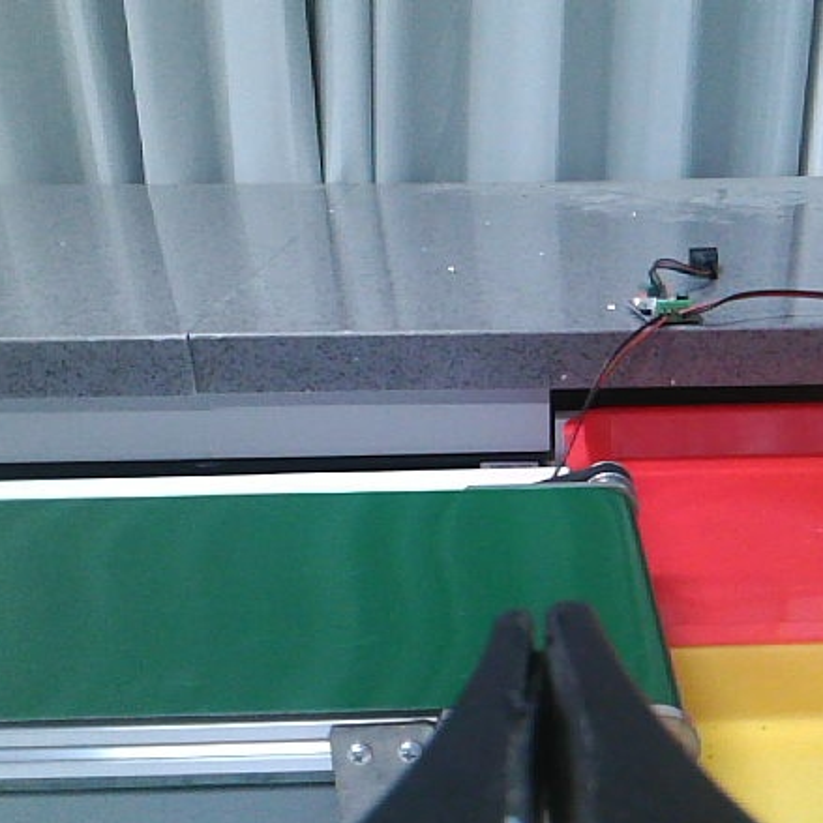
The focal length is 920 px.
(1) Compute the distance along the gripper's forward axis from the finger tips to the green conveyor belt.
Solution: Approximately 20.3 centimetres
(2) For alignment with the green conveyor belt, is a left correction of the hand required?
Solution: Yes
